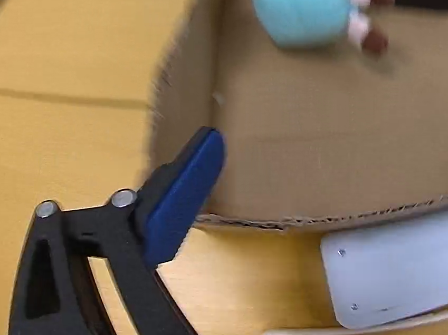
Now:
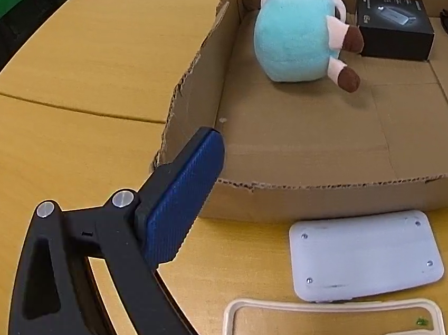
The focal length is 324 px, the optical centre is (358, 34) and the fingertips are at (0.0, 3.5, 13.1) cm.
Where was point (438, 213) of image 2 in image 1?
out of view
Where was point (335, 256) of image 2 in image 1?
[379, 274]
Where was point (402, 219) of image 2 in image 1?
out of view
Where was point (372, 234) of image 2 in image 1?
[422, 243]
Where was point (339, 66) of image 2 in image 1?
[361, 27]
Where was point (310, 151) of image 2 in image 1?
[332, 136]
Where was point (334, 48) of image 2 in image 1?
[357, 6]
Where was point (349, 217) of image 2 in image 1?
[390, 223]
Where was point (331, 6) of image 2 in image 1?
out of view
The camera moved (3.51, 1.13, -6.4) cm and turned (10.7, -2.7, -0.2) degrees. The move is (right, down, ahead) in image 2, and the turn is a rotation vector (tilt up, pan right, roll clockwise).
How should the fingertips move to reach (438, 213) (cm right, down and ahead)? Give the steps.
Same point in image 1: out of view, so can't triangulate
Estimated depth ~ 24.5 cm
Right of the camera ~ 6.9 cm
Down from the camera ~ 15.6 cm
From the fingertips = (right, down, depth) - fingertips = (6.9, 15.6, 24.5) - (0.0, 3.5, 13.1) = (6.9, 12.1, 11.4) cm
Between the fingers? no
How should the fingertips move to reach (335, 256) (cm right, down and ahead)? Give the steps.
Same point in image 1: (379, 274)
Lens distortion: too large to triangulate
Estimated depth ~ 18.2 cm
Right of the camera ~ -1.6 cm
Down from the camera ~ 15.1 cm
From the fingertips = (right, down, depth) - fingertips = (-1.6, 15.1, 18.2) - (0.0, 3.5, 13.1) = (-1.6, 11.6, 5.1) cm
Between the fingers? no
